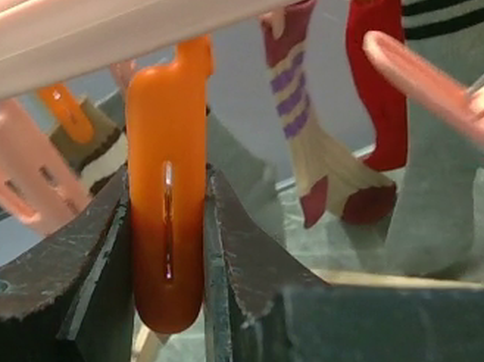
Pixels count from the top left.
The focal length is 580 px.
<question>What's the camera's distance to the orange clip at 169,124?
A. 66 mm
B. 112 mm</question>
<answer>B.</answer>
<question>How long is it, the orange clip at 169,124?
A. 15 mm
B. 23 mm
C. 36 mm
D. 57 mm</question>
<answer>D.</answer>
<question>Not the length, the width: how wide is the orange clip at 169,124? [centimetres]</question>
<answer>1.6 cm</answer>
